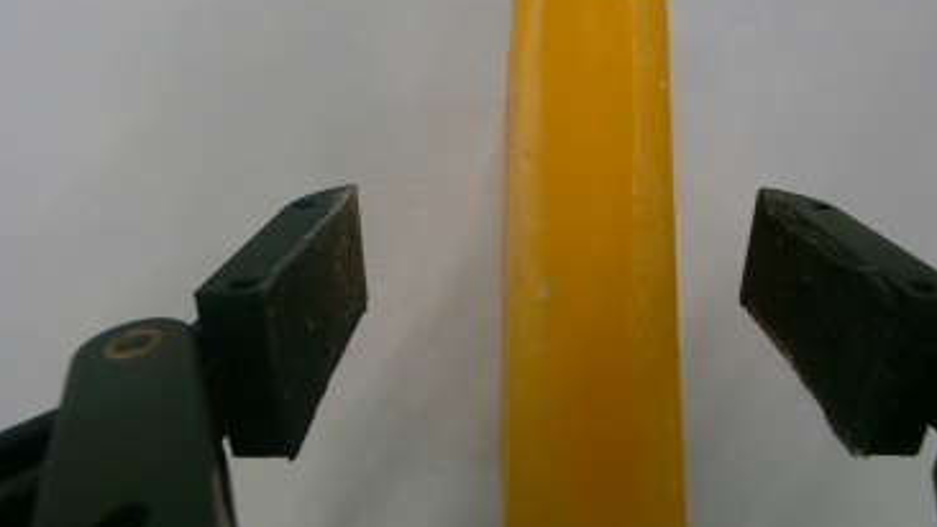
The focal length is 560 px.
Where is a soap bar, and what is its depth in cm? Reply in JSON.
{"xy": [592, 410], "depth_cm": 9.0}
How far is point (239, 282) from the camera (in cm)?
7.3
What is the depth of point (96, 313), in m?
0.153
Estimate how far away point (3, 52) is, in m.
0.162
